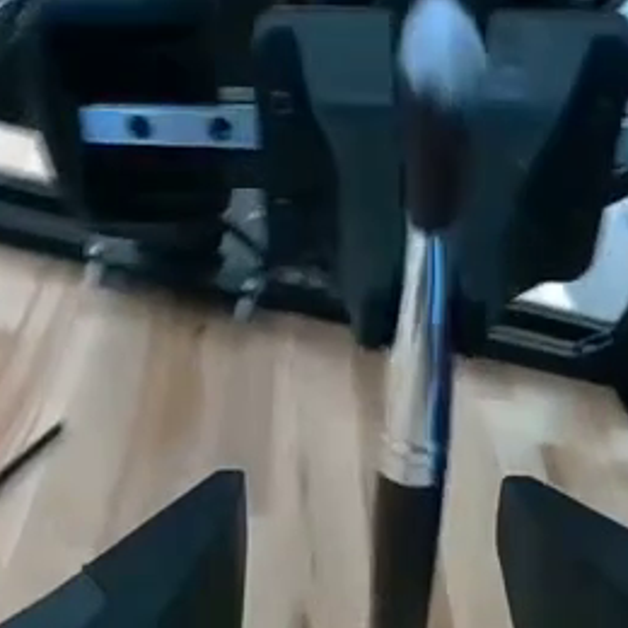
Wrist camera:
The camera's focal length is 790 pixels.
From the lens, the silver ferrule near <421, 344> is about 12.3 cm away.
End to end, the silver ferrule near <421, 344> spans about 4.2 cm.
